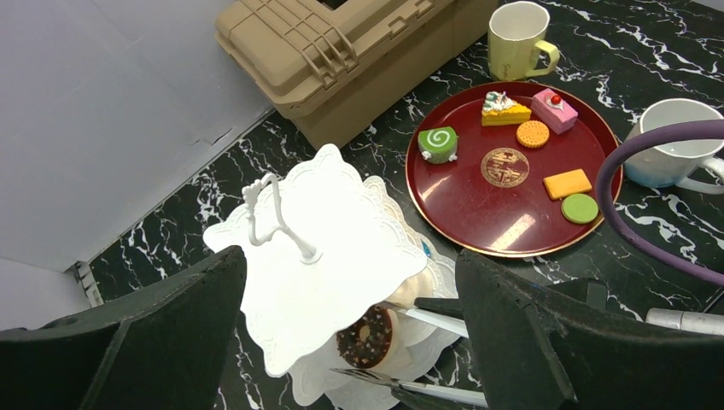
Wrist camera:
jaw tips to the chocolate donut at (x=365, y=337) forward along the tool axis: 5 centimetres.
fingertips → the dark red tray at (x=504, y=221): 44 centimetres.
